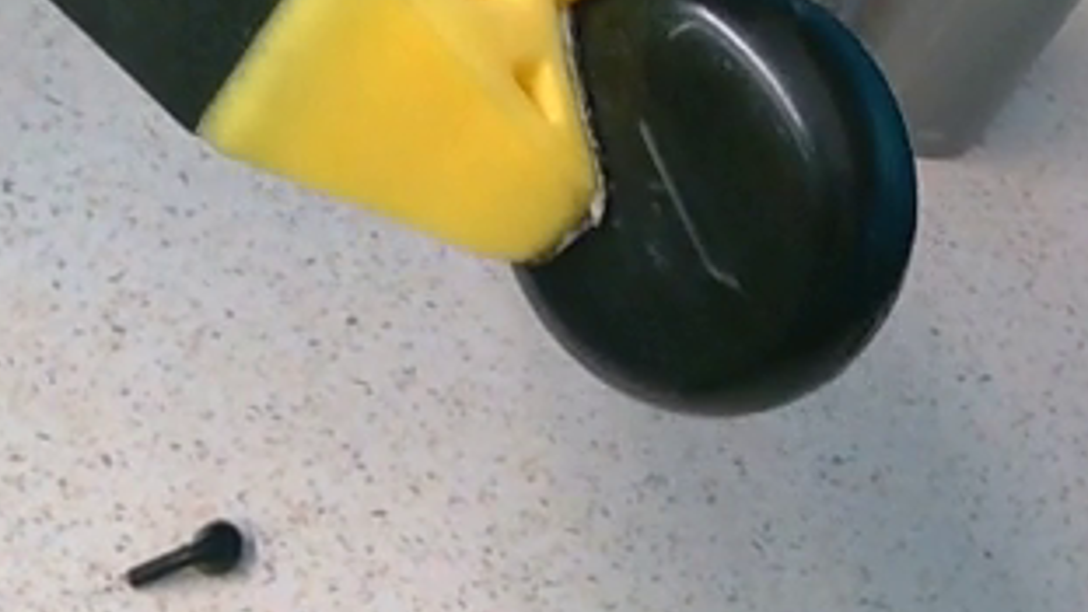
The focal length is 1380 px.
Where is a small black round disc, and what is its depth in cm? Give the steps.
Location: (739, 271)
Opposite edges: (604, 168), (912, 230)
Size in the image = √((912 - 604)² + (230 - 168)²) = 314 px
Physical size ≈ 3.3 cm
Depth = focal length × physical size / size in the image = 1380 × 3.3 / 314 = 14.5 cm
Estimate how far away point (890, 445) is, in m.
0.507
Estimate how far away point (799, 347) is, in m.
0.139
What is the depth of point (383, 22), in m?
0.128
